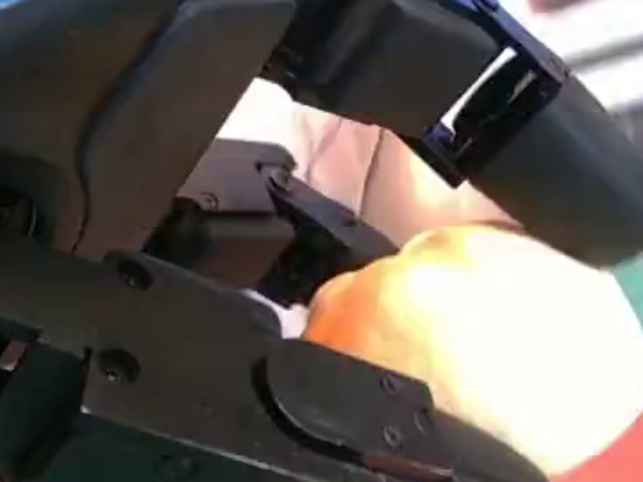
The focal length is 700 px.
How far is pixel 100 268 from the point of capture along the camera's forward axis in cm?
6.8

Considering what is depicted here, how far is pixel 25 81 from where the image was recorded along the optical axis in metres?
0.058

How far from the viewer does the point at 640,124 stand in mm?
970

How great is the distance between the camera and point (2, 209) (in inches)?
2.58
